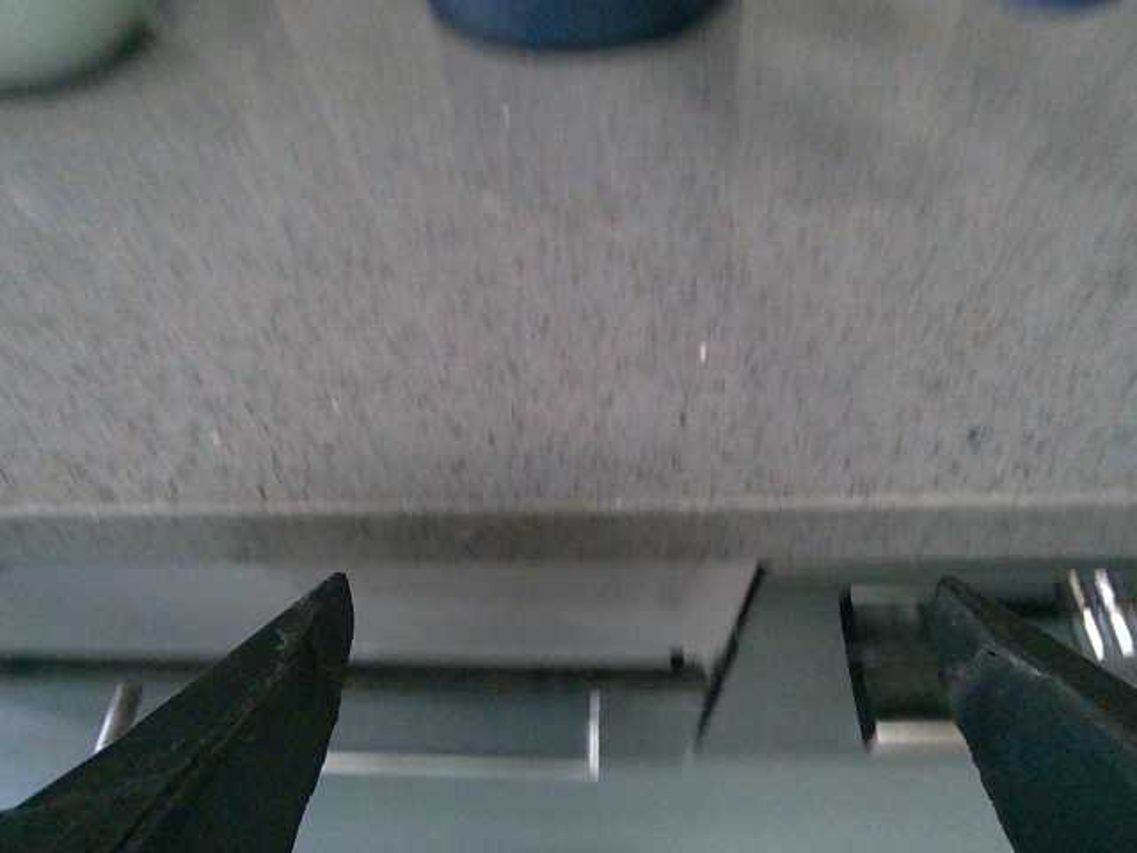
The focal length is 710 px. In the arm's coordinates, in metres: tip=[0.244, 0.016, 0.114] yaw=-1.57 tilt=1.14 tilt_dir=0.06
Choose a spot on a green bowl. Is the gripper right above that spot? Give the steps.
Green bowl: pixel (54, 36)
Going straight down, the gripper lands at: (639, 722)
Offset right in the image ≈ -0.235 m
Offset up in the image ≈ 0.267 m
Image right, in the arm's axes = (cos(yaw), sin(yaw)) = (cos(-1.57), sin(-1.57)) = (0.001, -1.000)
Image up, in the arm's axes = (-sin(yaw), cos(yaw)) = (1.000, 0.001)
Move = offset right · image right + offset up · image up = -0.235 · (0.001, -1.000) + 0.267 · (1.000, 0.001) = (0.267, 0.235) m
Goal = tip + move = (0.244, 0.016) + (0.267, 0.235) = (0.511, 0.251) m
Distance to move = √(0.267² + 0.235²) = 0.356 m
Lined up (within 0.02 m)? 0.356 ≥ 0.02, so no
